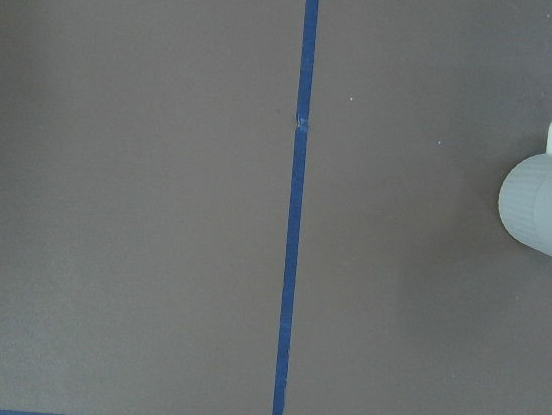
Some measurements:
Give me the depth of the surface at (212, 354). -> About 15.2 in
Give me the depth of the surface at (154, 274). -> About 14.9 in
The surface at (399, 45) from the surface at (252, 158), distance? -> About 5.7 in
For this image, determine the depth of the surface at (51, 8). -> About 14.0 in
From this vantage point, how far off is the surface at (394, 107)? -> About 14.5 in
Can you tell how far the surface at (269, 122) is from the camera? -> About 14.5 in
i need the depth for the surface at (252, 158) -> About 14.6 in
